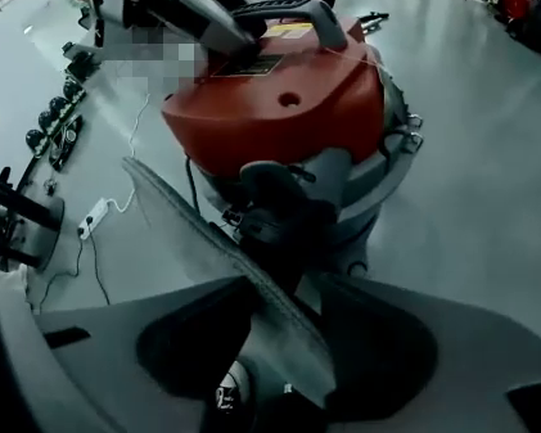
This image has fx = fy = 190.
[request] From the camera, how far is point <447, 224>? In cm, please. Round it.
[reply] 42
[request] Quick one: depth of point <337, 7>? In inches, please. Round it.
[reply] 40
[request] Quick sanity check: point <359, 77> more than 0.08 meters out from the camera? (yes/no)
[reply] Yes.
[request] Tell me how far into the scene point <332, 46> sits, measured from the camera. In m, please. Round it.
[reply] 0.11
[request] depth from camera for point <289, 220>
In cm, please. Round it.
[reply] 13
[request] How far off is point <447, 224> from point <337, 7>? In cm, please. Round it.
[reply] 193
